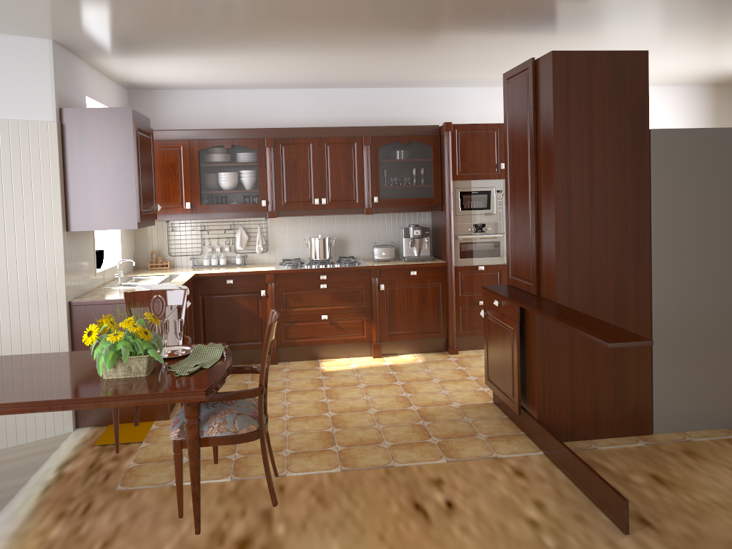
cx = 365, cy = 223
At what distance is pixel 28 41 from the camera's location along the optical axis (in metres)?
3.81

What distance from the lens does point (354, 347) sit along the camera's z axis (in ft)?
18.2

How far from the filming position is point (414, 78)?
5.59m

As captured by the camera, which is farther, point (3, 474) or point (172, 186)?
point (172, 186)

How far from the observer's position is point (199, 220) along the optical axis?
5882 millimetres

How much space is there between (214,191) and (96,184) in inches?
58.2

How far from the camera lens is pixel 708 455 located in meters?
3.36

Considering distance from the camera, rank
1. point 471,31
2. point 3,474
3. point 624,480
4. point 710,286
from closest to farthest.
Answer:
point 624,480
point 3,474
point 710,286
point 471,31

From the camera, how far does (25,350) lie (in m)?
3.82

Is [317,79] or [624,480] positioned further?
[317,79]

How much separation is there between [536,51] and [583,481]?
2.99 m

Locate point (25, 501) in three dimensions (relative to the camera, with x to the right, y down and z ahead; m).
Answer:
(-1.66, 1.35, 3.08)

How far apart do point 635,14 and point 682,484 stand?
2.58 m

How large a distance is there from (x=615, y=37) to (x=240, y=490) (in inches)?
144

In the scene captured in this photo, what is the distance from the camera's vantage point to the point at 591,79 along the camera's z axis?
138 inches

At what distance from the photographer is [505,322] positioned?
382cm

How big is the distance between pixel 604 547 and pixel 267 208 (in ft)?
12.3

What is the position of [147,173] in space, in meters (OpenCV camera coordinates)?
(-1.50, -0.35, 4.34)

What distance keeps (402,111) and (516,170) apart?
7.52 ft

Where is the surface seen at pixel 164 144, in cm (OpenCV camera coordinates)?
(-172, -68, 537)

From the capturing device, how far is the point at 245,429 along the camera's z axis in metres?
2.49

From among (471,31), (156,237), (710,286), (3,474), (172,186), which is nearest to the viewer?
(3,474)

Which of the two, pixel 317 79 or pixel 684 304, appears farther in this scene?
pixel 317 79
